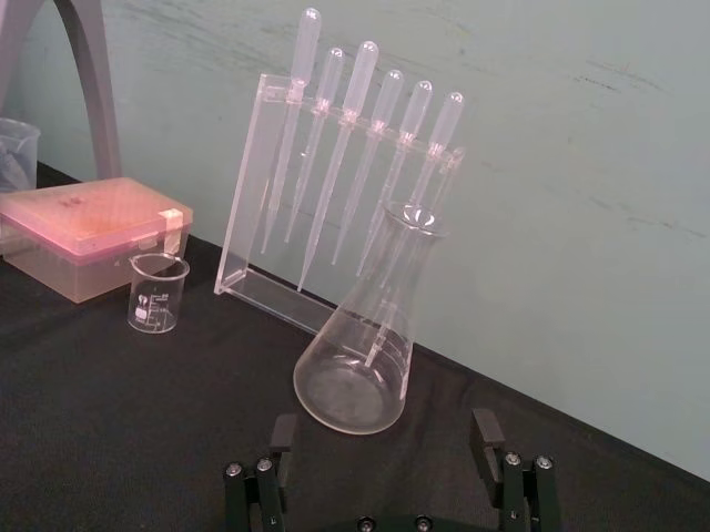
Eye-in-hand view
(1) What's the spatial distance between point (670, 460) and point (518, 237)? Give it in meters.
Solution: 0.404m
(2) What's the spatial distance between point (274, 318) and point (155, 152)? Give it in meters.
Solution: 0.541m
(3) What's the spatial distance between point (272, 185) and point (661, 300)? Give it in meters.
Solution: 0.527m
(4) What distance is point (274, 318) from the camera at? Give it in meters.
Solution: 0.386m
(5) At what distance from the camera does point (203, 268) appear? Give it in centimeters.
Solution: 42.1cm
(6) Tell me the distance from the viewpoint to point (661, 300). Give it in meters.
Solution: 0.577m
